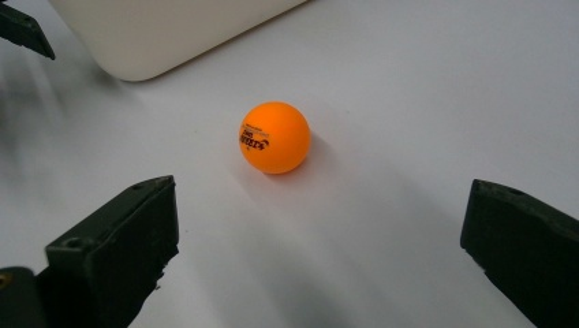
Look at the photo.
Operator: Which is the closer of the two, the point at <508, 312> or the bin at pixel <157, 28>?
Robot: The point at <508, 312> is closest.
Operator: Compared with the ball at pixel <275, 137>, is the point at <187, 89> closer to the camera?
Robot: no
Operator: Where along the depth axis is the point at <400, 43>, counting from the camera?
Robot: Estimated at 24.0 cm.
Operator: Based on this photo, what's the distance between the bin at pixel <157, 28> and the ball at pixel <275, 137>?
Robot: The distance is about 13.7 cm.
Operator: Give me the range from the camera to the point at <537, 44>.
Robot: Its depth is about 22.0 cm.
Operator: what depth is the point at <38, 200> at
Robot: Around 18.5 cm.
